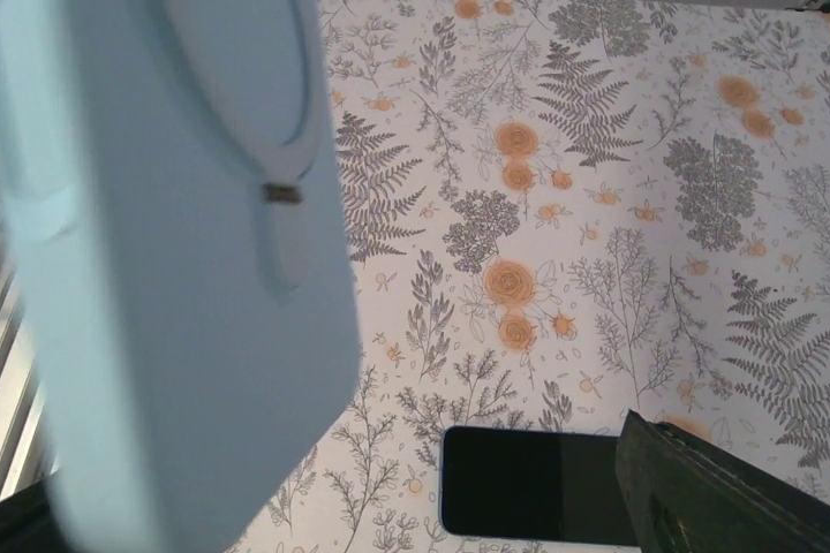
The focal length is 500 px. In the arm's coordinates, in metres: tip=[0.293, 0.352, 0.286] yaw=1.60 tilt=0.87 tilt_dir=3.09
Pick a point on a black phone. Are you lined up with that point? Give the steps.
Black phone: pixel (532, 489)
Spot straight below the gripper: (373, 491)
Error right in the picture: about 0.108 m
Error up in the picture: about 0.001 m
Picture right, in the arm's axes = (cos(yaw), sin(yaw)) = (cos(1.60), sin(1.60)) = (-0.029, 1.000)
Picture up, in the arm's axes = (-sin(yaw), cos(yaw)) = (-1.000, -0.029)
Move = error right * picture right + error up * picture up = 0.108 * (-0.029, 1.000) + 0.001 * (-1.000, -0.029) = (-0.004, 0.108) m
New position = tip + move = (0.293, 0.352) + (-0.004, 0.108) = (0.289, 0.460) m
Distance to move = sqrt((-0.004)^2 + 0.108^2) = 0.108 m
Lined up (within 0.02 m)? 0.108 >= 0.02, so no
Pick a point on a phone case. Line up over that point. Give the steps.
Phone case: pixel (198, 357)
Spot straight below the gripper: (373, 491)
Error right in the picture: about -0.027 m
Error up in the picture: about 0.006 m
Picture right, in the arm's axes = (cos(yaw), sin(yaw)) = (cos(1.60), sin(1.60)) = (-0.029, 1.000)
Picture up, in the arm's axes = (-sin(yaw), cos(yaw)) = (-1.000, -0.029)
Move = error right * picture right + error up * picture up = -0.027 * (-0.029, 1.000) + 0.006 * (-1.000, -0.029) = (-0.005, -0.027) m
New position = tip + move = (0.293, 0.352) + (-0.005, -0.027) = (0.288, 0.325) m
Distance to move = sqrt((-0.005)^2 + (-0.027)^2) = 0.027 m
Lined up before the move (within 0.02 m)? 0.027 >= 0.02, so no
